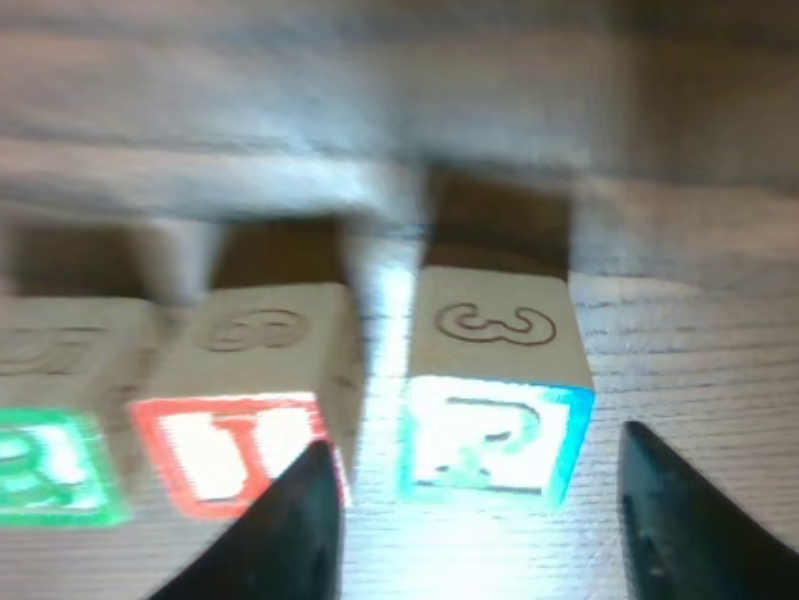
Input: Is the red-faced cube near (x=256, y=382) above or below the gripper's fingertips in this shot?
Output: above
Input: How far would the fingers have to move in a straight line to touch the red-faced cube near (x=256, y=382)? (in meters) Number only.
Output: 0.036
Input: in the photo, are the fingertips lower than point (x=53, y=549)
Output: no
